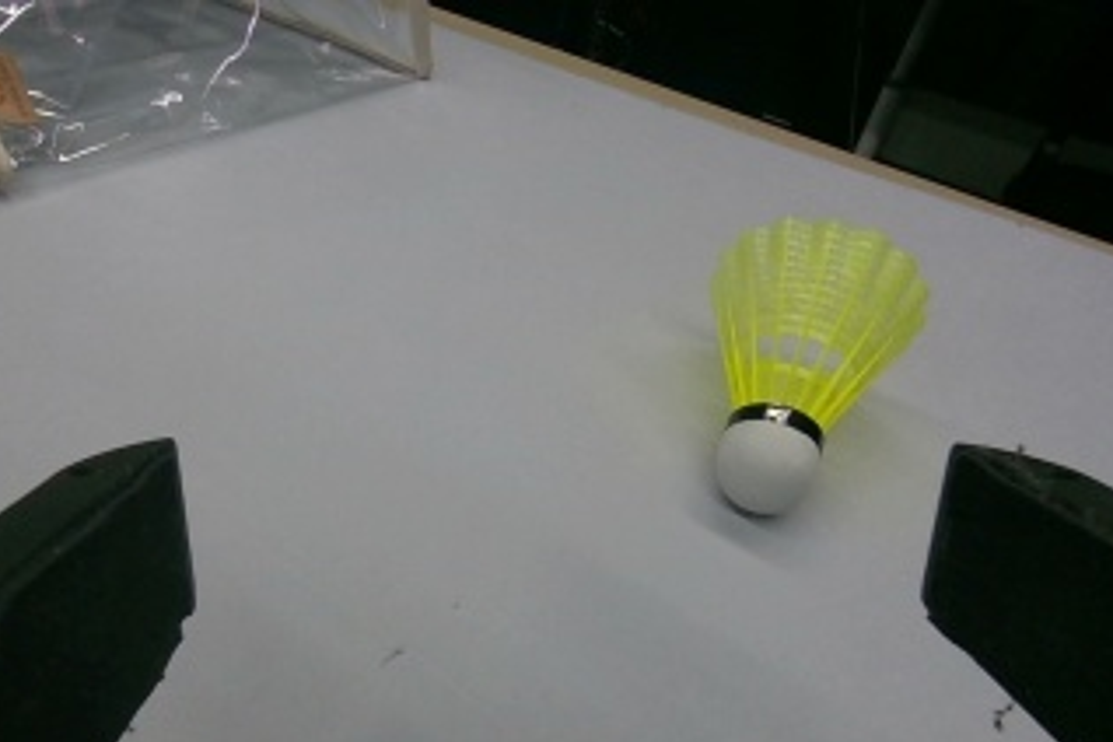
What width must the gripper clear to close on the yellow shuttlecock in cm?
Answer: 5.0 cm
distance camera the yellow shuttlecock
Report lengths in cm.
Answer: 21.4 cm
What would a ruler say the yellow shuttlecock is, lengthwise in cm?
Answer: 7.1 cm
